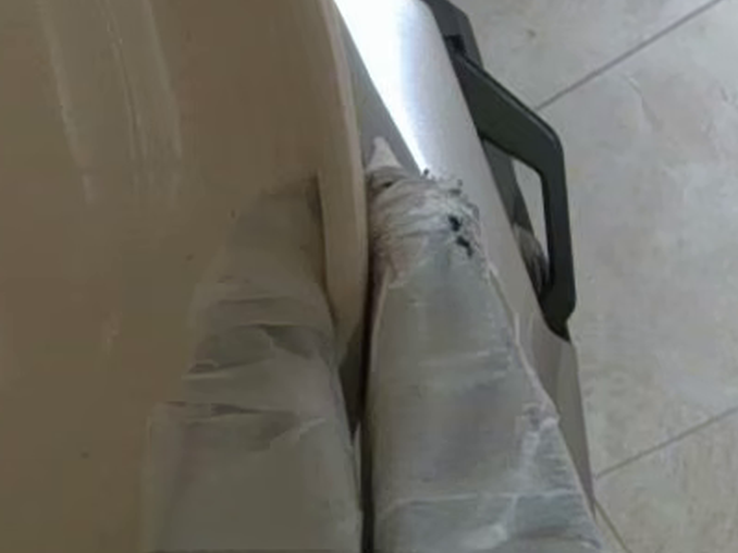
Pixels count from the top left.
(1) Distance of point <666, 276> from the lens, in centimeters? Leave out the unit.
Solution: 110
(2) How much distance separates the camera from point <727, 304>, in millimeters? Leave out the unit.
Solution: 1095
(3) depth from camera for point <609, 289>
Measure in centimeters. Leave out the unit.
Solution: 111
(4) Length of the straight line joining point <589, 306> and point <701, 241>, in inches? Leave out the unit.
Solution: 4
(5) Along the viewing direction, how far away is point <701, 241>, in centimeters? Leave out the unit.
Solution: 108
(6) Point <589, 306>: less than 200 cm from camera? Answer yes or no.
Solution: yes
